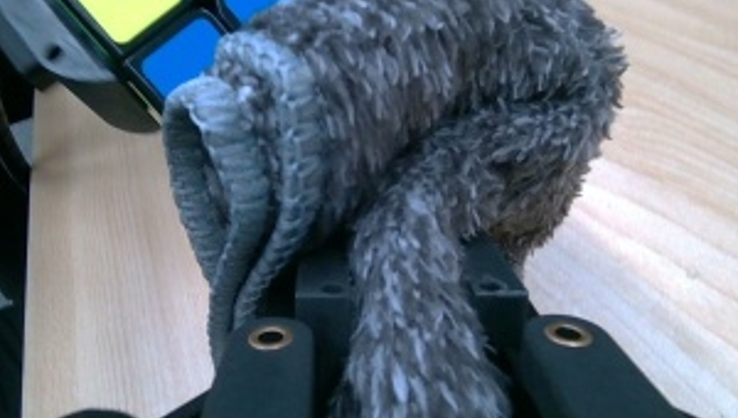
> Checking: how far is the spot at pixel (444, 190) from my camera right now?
8.8 cm
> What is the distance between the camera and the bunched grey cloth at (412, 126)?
8.9 cm
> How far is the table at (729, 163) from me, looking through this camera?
21.9 cm
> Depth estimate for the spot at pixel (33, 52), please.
9.9 cm
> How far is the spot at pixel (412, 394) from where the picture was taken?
6.5 cm
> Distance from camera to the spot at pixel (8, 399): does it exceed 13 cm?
yes
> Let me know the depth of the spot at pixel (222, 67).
8.1 cm
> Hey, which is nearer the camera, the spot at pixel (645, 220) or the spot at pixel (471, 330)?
the spot at pixel (471, 330)
